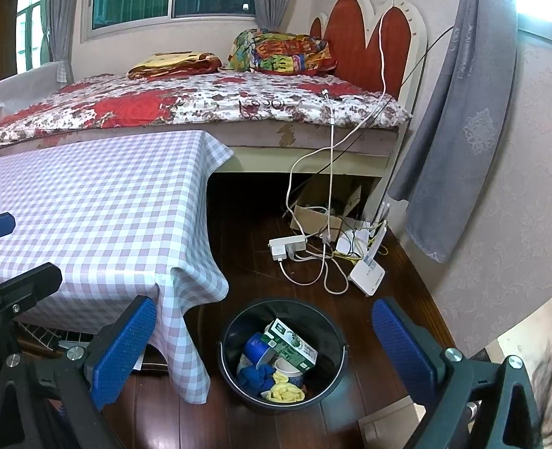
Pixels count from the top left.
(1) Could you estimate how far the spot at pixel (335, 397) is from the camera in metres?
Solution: 0.569 m
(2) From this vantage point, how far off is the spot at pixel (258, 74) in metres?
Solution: 1.279 m
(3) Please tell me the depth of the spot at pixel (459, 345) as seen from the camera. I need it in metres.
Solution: 0.596 m
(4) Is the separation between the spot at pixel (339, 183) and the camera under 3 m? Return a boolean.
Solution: true
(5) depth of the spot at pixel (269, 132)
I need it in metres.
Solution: 0.779 m
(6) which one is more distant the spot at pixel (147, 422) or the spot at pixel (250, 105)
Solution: the spot at pixel (250, 105)
